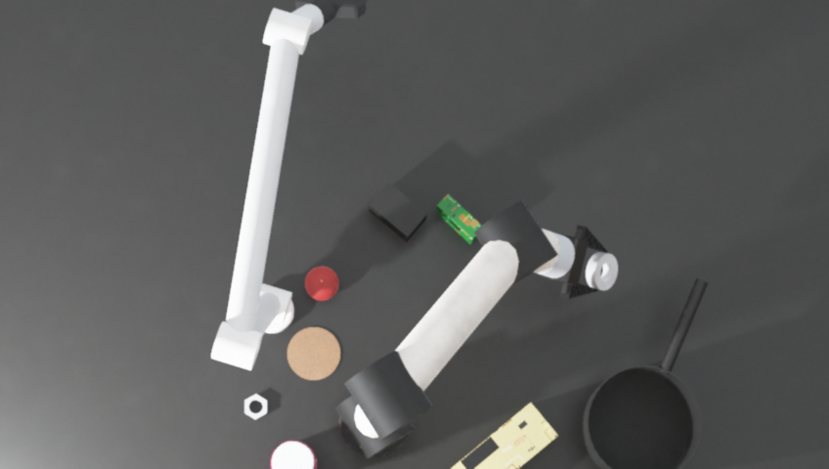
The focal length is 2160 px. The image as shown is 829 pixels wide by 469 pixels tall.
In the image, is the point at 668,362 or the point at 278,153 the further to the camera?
the point at 668,362

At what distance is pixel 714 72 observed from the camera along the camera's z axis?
3937mm

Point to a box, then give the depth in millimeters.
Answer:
[458, 218], 3816 millimeters

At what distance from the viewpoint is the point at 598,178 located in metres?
3.903

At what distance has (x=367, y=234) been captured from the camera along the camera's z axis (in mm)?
3877

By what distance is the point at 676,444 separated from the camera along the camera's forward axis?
3.833 m

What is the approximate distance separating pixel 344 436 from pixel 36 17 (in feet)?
3.096

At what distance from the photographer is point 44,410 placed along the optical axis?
3817 millimetres

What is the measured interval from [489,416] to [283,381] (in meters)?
0.369

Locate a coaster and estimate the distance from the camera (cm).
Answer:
(314, 354), 383.9 cm

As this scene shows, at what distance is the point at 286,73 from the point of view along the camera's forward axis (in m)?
3.399

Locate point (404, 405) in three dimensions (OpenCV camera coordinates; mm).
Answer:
(-16, 261, 3307)

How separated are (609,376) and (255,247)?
29.20 inches

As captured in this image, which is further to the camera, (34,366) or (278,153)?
(34,366)

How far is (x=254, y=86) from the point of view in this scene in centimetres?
391.1

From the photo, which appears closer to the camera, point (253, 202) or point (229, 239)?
point (253, 202)

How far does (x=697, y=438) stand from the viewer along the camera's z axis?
147.15 inches

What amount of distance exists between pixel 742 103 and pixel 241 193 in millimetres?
921

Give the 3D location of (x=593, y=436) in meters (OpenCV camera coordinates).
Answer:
(0.317, 0.357, 3.831)
